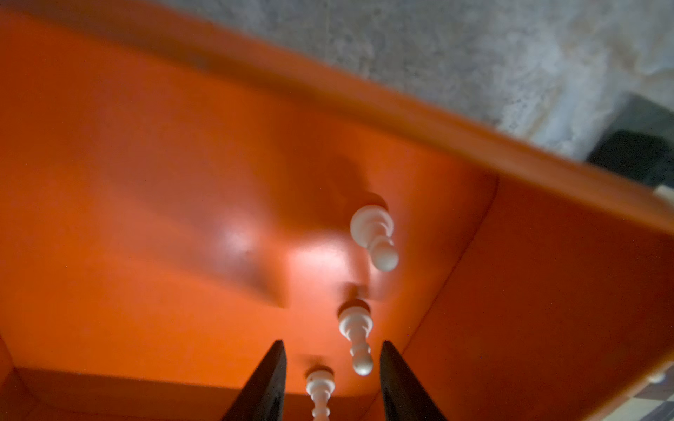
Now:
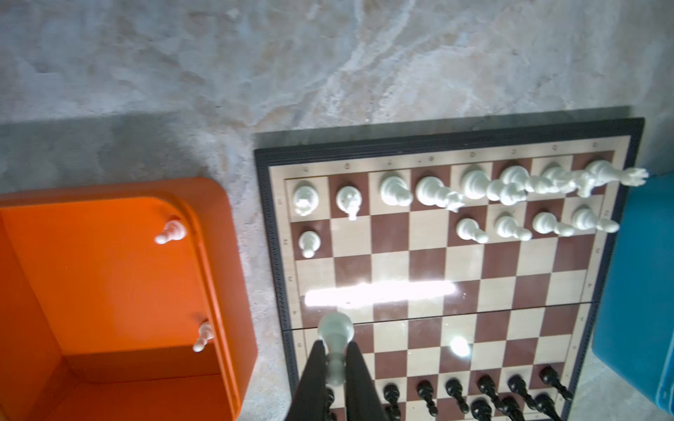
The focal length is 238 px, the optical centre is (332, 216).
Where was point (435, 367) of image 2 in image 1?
out of view
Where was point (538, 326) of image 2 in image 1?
out of view
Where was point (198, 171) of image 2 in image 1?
[478, 123]
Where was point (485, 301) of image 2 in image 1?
out of view
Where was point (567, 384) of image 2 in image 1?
out of view
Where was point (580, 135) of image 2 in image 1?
out of view
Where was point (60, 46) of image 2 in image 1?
out of view
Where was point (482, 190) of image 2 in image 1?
out of view
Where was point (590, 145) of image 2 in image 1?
out of view
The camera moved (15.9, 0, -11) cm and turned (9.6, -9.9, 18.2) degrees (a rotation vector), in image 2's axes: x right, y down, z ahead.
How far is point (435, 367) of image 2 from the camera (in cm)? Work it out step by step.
In image 1: out of view, so can't triangulate
Depth ≈ 22.7 cm
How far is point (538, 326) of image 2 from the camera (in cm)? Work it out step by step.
In image 1: out of view, so can't triangulate
Depth ≈ 21.8 cm
